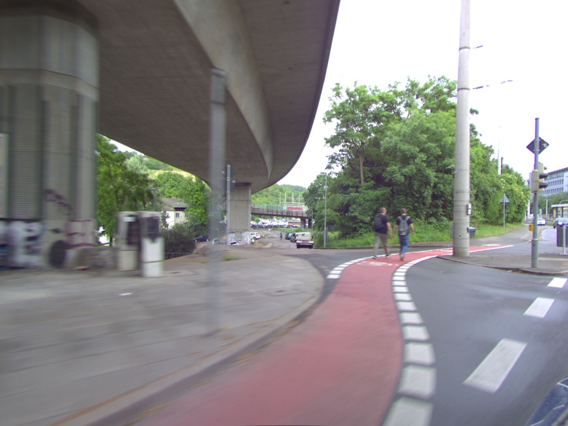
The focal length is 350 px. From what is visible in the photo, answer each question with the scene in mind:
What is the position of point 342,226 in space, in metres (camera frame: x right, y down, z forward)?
(5.34, 1.18, 32.31)

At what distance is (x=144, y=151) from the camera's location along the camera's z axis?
29.4 metres

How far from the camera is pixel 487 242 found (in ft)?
68.2

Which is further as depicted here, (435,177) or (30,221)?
(435,177)

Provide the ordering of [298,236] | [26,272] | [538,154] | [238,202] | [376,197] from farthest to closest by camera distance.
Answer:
[238,202] > [298,236] > [376,197] > [538,154] > [26,272]

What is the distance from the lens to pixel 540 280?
794cm

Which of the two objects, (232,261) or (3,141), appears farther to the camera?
(232,261)

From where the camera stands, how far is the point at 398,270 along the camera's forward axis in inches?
374

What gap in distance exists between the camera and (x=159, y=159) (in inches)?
1356

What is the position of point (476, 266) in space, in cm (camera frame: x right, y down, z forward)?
(584, 155, 1064)

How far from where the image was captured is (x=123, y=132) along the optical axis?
2262cm

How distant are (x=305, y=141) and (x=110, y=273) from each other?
33371mm

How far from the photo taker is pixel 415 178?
23726mm

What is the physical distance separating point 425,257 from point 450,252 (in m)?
3.54

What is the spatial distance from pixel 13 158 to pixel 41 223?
1611 mm

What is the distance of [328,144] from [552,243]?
1701 centimetres

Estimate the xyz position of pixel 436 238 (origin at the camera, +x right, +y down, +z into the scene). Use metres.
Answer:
(9.49, 1.49, 21.82)

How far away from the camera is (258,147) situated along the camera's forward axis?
29.8 m

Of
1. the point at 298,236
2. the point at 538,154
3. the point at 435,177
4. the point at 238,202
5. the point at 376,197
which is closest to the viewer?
the point at 538,154

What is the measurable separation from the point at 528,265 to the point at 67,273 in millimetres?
11879

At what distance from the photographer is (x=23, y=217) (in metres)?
8.30

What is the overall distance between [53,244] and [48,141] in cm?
236
